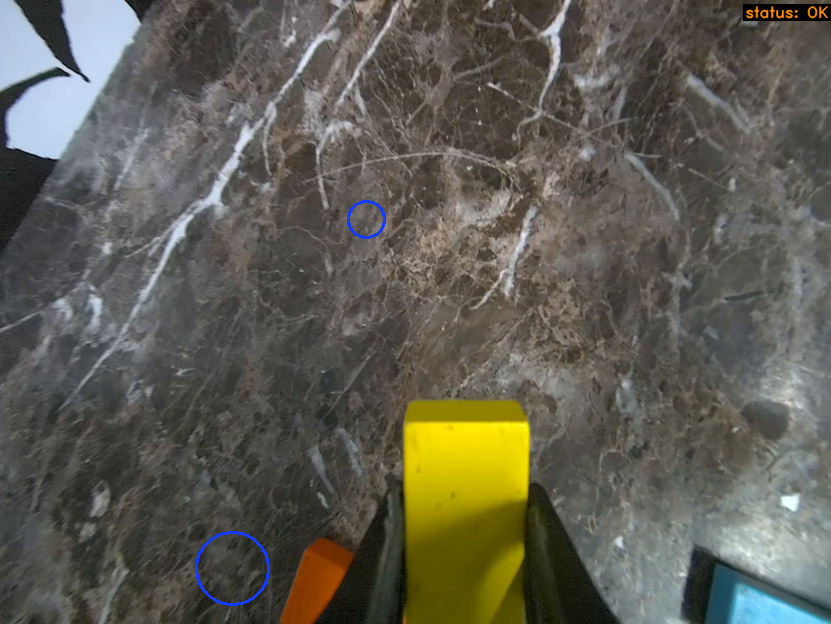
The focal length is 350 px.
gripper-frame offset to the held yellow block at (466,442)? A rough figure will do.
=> Head 2 millimetres right, 24 millimetres up and 3 millimetres back.
